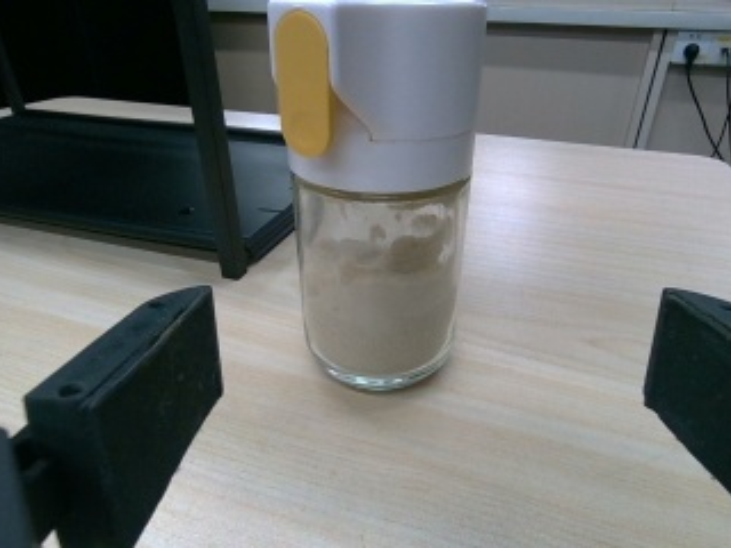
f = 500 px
depth of pixel column 622, row 60
Report lengths in inches. Just the number.
51.0
What's the range from the camera to pixel column 92, row 176, in inches? Just the number.
13.9
what is distance of pixel column 627, row 476 to the camera
Report lengths in inches. Just the number.
5.8
From the camera, how far is pixel column 446, row 398, in inches? Just the number.
6.9
Which of pixel column 293, row 373 and pixel column 51, row 293 is at the greater distance from the camera?
pixel column 51, row 293
